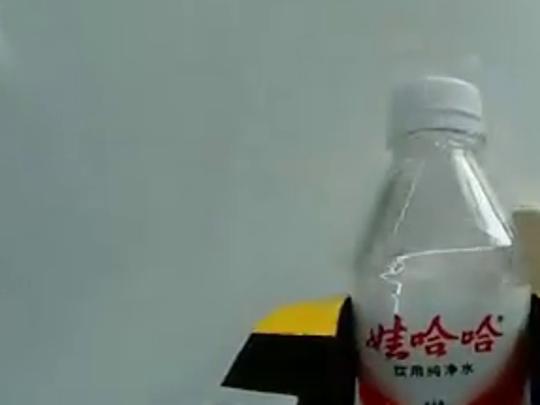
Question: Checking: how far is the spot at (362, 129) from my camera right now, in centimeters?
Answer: Around 17.7 cm

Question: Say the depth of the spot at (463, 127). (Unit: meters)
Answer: Around 0.086 m

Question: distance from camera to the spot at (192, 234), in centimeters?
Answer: Around 18.8 cm

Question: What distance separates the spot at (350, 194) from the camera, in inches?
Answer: Around 6.7 in

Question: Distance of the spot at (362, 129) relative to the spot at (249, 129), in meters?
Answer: Around 0.055 m

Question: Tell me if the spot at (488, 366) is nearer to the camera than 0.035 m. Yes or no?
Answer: No

